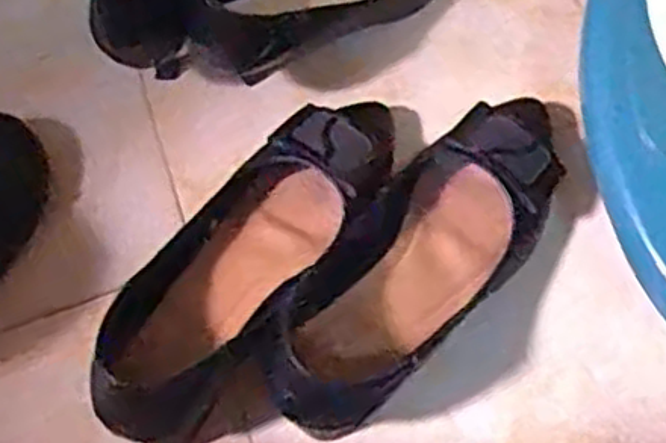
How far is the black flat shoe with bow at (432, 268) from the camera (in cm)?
53.6
